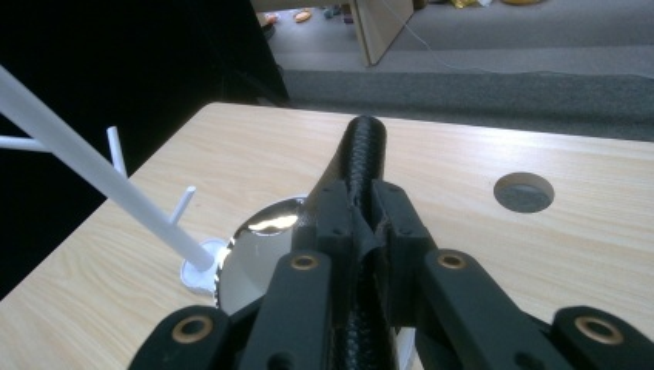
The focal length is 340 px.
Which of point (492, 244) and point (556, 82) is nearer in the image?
point (492, 244)

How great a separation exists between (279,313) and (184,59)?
4.413ft

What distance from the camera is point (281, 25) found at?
100.54 inches

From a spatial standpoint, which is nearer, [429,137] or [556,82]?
[429,137]

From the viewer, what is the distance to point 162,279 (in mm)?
381

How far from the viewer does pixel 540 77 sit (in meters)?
1.327

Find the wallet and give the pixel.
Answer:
(363,145)

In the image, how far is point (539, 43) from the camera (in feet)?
4.842

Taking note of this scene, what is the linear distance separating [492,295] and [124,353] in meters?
0.387

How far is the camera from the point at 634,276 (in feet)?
0.798

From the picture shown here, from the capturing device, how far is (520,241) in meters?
0.285

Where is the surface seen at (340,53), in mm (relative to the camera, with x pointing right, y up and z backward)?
(80, 772, -1963)

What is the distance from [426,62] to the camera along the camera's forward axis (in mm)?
1651

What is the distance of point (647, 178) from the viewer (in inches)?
11.32

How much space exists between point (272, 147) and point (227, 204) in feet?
0.350

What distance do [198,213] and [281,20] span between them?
8.388 feet

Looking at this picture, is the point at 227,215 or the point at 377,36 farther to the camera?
the point at 377,36

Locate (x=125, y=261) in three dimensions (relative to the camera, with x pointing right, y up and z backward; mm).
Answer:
(-254, -97, -422)
